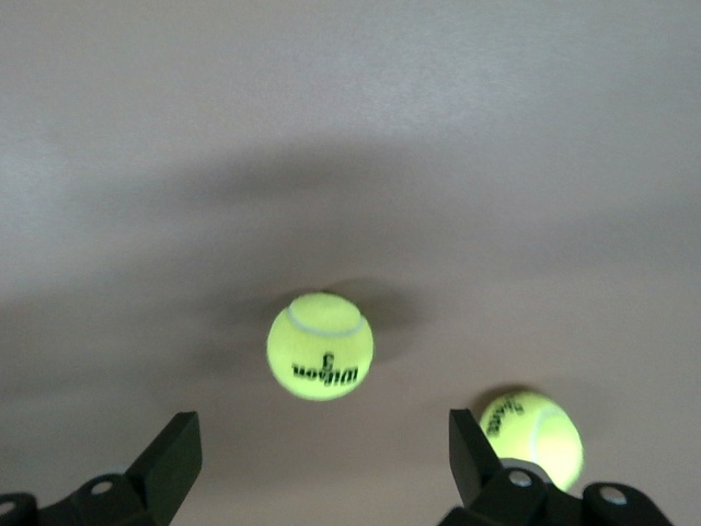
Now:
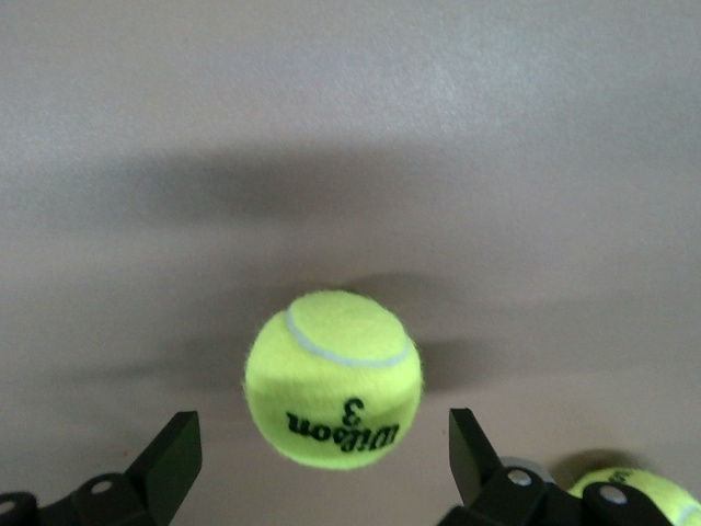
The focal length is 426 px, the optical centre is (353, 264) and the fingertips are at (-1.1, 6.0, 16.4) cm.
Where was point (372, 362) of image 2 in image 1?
[338, 333]
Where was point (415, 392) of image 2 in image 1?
[367, 350]
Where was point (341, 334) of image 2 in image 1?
[319, 319]
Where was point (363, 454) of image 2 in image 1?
[336, 387]
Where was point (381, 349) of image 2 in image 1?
[343, 325]
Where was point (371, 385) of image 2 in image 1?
[338, 346]
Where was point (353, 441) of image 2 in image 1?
[330, 378]
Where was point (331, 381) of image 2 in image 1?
[314, 345]
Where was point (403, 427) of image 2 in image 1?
[361, 371]
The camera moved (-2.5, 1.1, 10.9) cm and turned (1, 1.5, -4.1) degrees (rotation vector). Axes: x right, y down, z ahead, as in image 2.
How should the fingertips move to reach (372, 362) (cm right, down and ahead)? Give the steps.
Match in image 1: (338, 333)
Lens distortion: small
With the camera's turn undone = (338, 333) rotated by (-1, -1.5, 4.1) degrees = (322, 339)
Shift in x = 322 − 372 = -50 px
Pixels from centre = 322 − 353 = -31 px
Depth = (focal length × move right − pixels from centre × move ahead) / shift = (426 × (-2.5) − (-31) × 10.9) / (-50) = (-1065 − (-337.9)) / (-50) = -727.1 / (-50) = 14.5 cm
Right of the camera = (x − centre x) × depth / focal length = (372 − 353) × 14.5 / 426 = 0.6 cm
Down from the camera = (y − centre y) × depth / focal length = (362 − 264) × 14.5 / 426 = 3.3 cm
From the fingertips = (right, down, depth) − fingertips = (0.6, 3.3, 14.5) − (-1.1, 6.0, 16.4) = (1.7, -2.7, -1.9) cm
Between the fingers? no
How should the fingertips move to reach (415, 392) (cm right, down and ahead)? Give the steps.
Match in image 1: (367, 350)
Lens distortion: small
With the camera's turn undone = (367, 350) rotated by (-1, -1.5, 4.1) degrees = (349, 358)
Shift in x = 349 − 415 = -66 px
Pixels from centre = 349 − 353 = -4 px
Depth = (focal length × move right − pixels from centre × move ahead) / shift = (426 × (-2.5) − (-4) × 10.9) / (-66) = (-1065 − (-43.6)) / (-66) = -1021.4 / (-66) = 15.5 cm
Right of the camera = (x − centre x) × depth / focal length = (415 − 353) × 15.5 / 426 = 2.3 cm
Down from the camera = (y − centre y) × depth / focal length = (392 − 264) × 15.5 / 426 = 4.7 cm
From the fingertips = (right, down, depth) − fingertips = (2.3, 4.7, 15.5) − (-1.1, 6.0, 16.4) = (3.4, -1.3, -0.9) cm
Between the fingers? maybe
